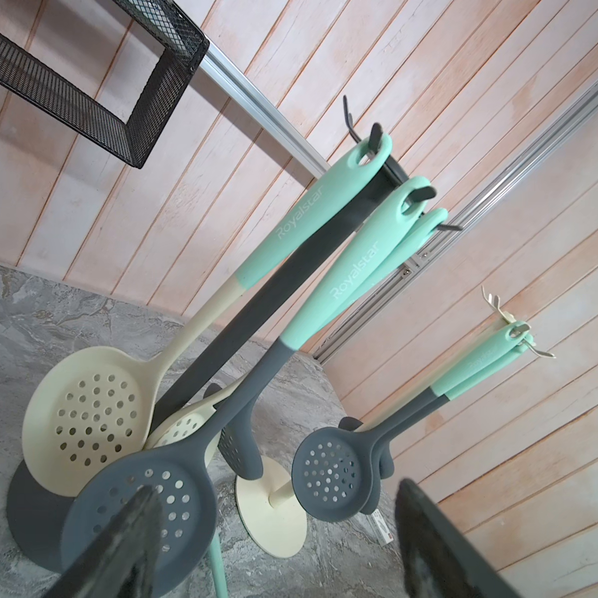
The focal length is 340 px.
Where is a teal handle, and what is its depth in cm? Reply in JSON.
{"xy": [345, 177], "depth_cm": 16.9}
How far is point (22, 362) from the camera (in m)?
0.392
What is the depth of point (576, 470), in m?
0.622
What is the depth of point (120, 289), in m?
0.594
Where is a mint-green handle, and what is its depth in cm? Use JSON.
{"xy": [495, 347], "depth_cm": 34.2}
